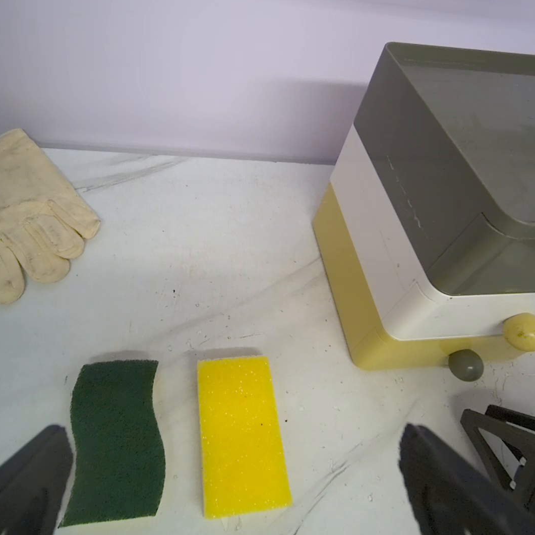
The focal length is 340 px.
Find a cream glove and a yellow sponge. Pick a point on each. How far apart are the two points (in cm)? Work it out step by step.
Cream glove: at (6, 200), depth ~ 41.2 cm
Yellow sponge: at (245, 469), depth ~ 27.4 cm
Difference in the image plane ~ 36.1 cm
Depth difference = 41.2 - 27.4 = 13.8 cm
Distance = sqrt(difference in the image plane**2 + depth difference**2) = sqrt(36.1**2 + 13.8**2) = 38.6 cm
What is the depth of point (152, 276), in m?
0.389
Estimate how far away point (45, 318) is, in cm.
34.5
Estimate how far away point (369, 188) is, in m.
0.317
